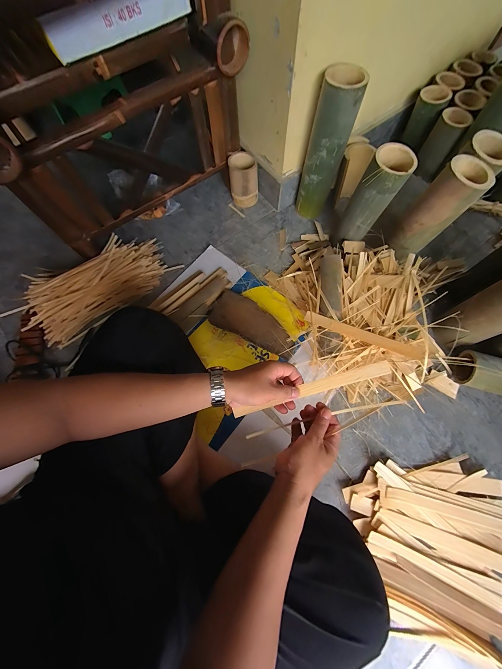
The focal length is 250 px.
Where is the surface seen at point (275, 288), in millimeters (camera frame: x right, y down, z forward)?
(71, -133, 710)

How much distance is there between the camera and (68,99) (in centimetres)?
53.1

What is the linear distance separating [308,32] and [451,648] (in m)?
1.182

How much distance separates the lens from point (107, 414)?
339mm

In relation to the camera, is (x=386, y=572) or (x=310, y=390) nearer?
(x=310, y=390)

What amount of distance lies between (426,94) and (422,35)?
0.155 meters

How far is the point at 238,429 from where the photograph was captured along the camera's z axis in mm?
595

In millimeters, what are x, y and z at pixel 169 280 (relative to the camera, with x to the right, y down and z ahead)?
(-241, -159, 726)

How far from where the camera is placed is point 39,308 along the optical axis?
0.661m

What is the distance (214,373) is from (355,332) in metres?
0.381

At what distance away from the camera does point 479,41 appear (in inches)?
31.67

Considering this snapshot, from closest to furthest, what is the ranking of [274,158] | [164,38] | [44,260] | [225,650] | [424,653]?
[225,650] < [424,653] < [164,38] < [274,158] < [44,260]

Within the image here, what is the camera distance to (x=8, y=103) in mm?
468

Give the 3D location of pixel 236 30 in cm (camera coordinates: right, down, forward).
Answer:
(-3.0, -62.8, 50.8)

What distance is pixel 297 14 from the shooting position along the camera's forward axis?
421 millimetres

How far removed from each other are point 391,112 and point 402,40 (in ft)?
0.681

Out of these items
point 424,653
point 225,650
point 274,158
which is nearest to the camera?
point 225,650

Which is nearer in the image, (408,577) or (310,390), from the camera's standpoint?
(310,390)

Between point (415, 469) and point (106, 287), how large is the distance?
895mm

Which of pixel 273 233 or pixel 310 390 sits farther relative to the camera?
pixel 273 233

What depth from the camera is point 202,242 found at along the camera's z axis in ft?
2.525

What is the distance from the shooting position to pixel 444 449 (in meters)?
0.578

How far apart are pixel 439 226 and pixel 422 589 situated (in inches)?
29.58
